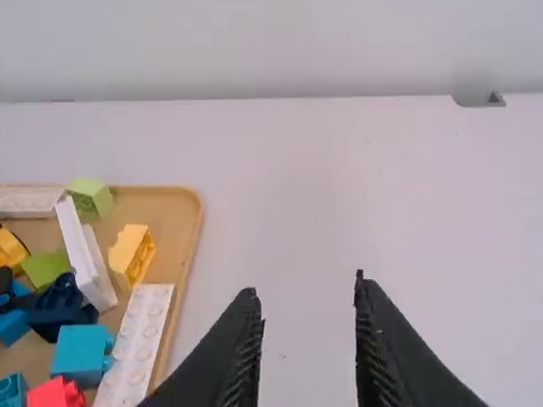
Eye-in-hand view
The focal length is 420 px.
### Where is the long white brick seen at column 140, row 343 left-right relative to the gripper fingers, and how far? In cm, please. Round it. Reply in plain English.
For the long white brick seen at column 140, row 343: 12 centimetres to the left.

### Where is the small yellow block seen at column 132, row 256 left-right relative to the gripper fingers, and how far? In cm, please. Round it. Reply in plain English.
For the small yellow block seen at column 132, row 256: 14 centimetres to the left.

### What forward advance puts the fingertips level with the small yellow block seen at column 132, row 256? In cm, please. Round it. Tell me briefly.
About 18 centimetres along the axis.

### What is the remaining forward travel for the fingers to reach the long white brick seen at column 140, row 343? In cm, please. Round it. Answer in a sentence.
It's 13 centimetres.

